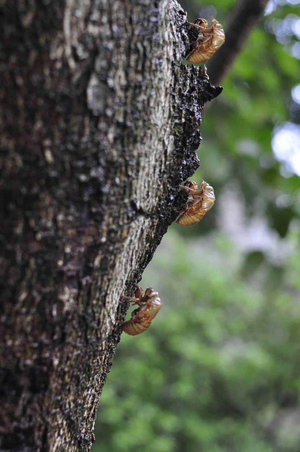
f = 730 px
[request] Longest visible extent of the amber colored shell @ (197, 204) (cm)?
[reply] 2.7 cm
